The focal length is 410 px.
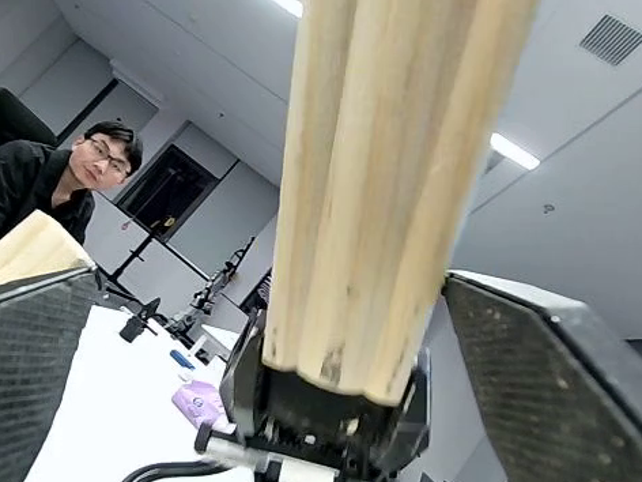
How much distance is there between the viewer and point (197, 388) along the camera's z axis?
92.1 centimetres

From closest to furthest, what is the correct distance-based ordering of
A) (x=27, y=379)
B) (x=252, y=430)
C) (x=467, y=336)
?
(x=27, y=379) → (x=467, y=336) → (x=252, y=430)

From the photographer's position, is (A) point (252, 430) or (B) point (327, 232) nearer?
(B) point (327, 232)

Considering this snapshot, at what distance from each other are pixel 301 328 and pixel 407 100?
5.6 centimetres

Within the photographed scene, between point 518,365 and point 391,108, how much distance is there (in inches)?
1.88

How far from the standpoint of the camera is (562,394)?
0.060 metres

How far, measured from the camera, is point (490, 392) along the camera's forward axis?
78mm

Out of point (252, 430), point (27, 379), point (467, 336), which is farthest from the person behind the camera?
point (252, 430)

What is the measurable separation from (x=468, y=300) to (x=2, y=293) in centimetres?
8.3

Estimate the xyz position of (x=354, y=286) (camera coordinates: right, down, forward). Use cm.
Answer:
(0.7, 1.0, 9.2)

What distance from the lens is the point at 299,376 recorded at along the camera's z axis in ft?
0.377

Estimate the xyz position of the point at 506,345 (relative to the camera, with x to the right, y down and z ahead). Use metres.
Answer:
(0.031, 0.018, 0.073)

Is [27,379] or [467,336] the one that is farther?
[467,336]

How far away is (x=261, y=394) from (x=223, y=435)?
0.170ft

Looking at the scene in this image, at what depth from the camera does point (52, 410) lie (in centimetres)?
7.3

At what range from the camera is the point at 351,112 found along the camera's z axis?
7.5 centimetres

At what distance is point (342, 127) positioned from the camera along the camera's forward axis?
0.252ft

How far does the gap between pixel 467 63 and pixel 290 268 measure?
0.051 metres

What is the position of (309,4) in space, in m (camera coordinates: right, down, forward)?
(-0.002, -0.039, 0.071)

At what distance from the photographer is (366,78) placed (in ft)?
0.237

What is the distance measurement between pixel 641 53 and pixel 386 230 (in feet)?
7.071

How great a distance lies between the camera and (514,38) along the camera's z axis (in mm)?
70
